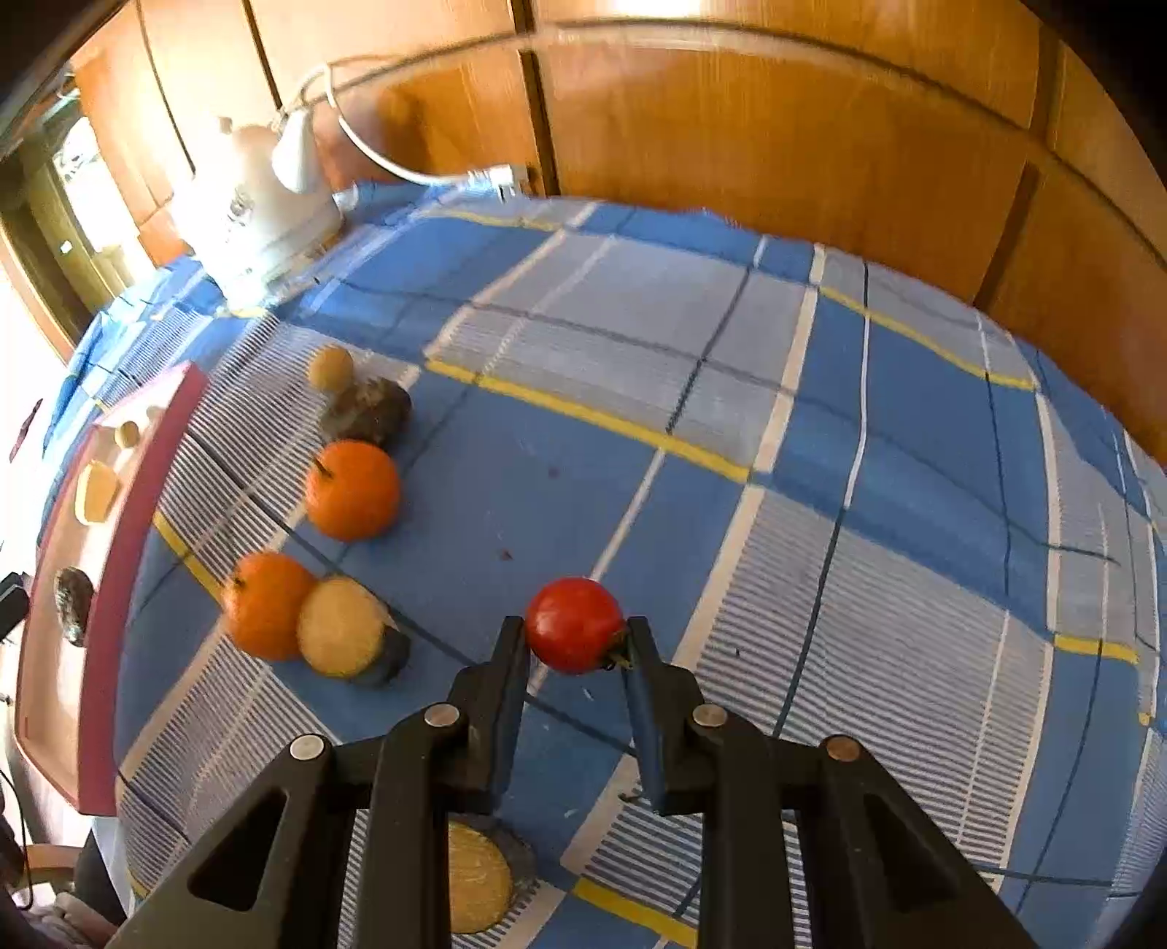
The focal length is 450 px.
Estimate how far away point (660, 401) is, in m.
0.185
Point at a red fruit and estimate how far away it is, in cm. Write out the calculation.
Pixel: (575, 625)
Edge pixels: (526, 626), (625, 626)
Size in pixels = 625 - 526 = 99 px
Real size ≈ 2.5 cm
Depth = focal length × real size / size in pixels = 450 × 2.5 / 99 = 11.4 cm
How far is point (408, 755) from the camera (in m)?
0.063
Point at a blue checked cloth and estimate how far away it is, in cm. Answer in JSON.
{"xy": [730, 366], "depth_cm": 19.1}
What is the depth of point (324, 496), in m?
0.144
